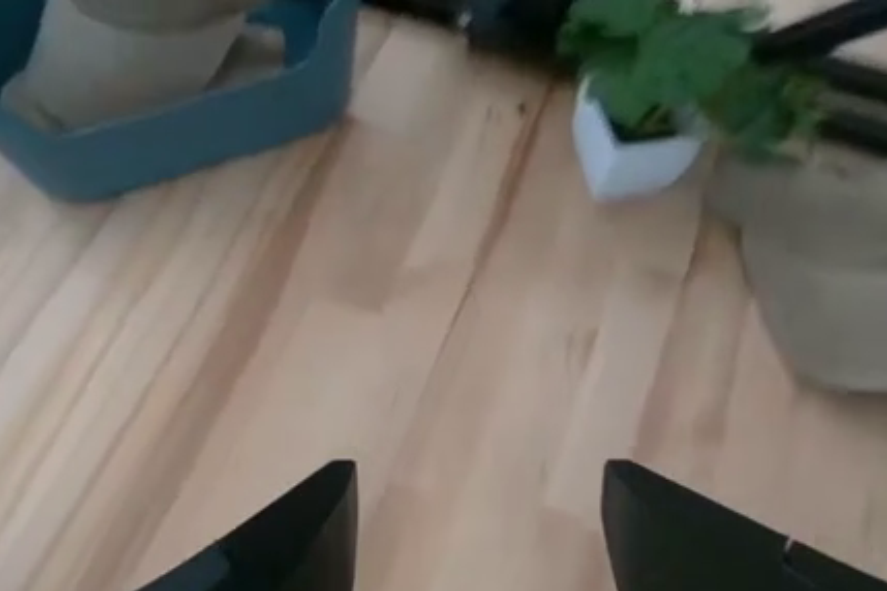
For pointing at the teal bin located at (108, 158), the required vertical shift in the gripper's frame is up.
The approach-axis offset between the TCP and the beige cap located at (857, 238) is 33.5 cm.
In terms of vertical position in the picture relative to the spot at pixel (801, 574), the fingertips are further up.
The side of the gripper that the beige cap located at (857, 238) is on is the right.
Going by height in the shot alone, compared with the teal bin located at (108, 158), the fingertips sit lower.
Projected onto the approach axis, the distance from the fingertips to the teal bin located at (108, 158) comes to 36.5 cm.
